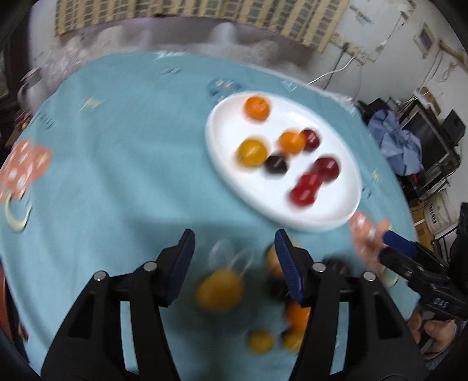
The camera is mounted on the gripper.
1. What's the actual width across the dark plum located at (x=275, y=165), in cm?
I'd estimate 3.0cm.
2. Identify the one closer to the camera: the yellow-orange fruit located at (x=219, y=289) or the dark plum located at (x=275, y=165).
Closer: the yellow-orange fruit
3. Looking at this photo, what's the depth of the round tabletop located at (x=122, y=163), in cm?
Estimated at 18.3cm.
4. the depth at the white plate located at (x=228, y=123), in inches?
Estimated at 10.1in.
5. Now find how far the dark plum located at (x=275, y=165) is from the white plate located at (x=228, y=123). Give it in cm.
Around 9.9cm, point to point.
